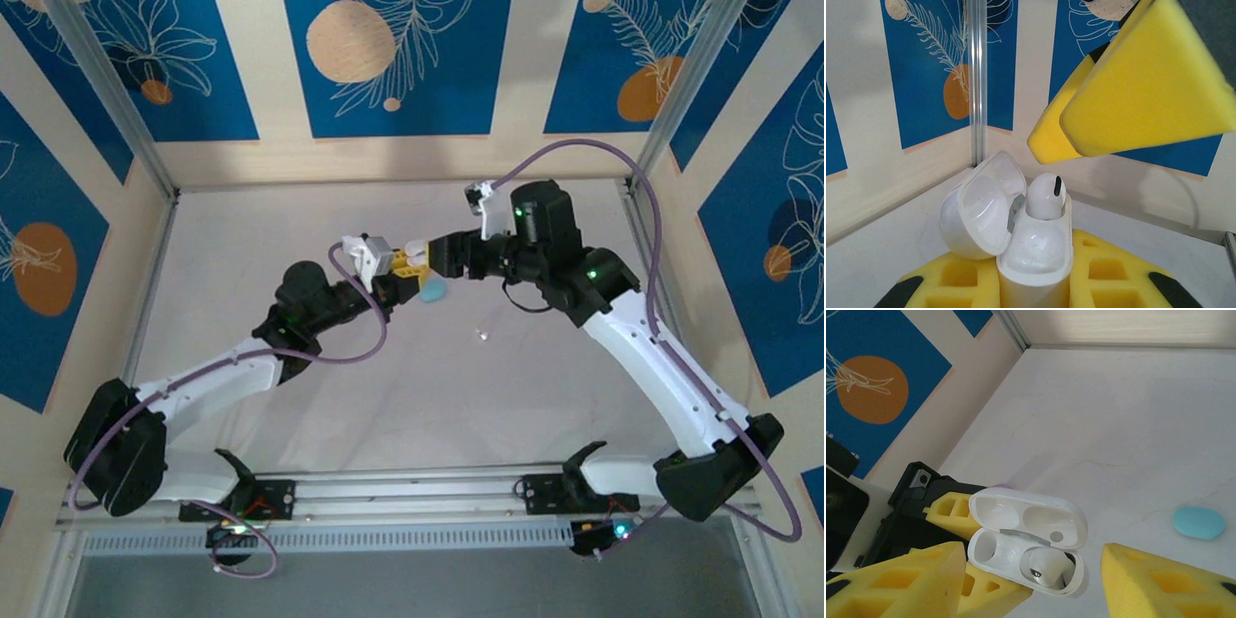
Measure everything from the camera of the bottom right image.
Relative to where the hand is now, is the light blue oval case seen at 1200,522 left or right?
right

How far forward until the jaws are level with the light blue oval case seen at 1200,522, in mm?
200 mm

